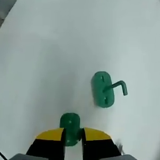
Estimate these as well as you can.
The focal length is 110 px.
What distance separates the white table located at 61,39 from the camera?
6.4 inches
Point 148,136 — depth?
4.7 inches
Give the depth of point 121,72 relative to the camera.
5.6 inches
Which is farther out, point 62,130 or point 29,15?
point 29,15
Can you measure point 93,14 to the white table located at 61,39?
2.7 inches
what depth is point 93,14 at
6.5 inches
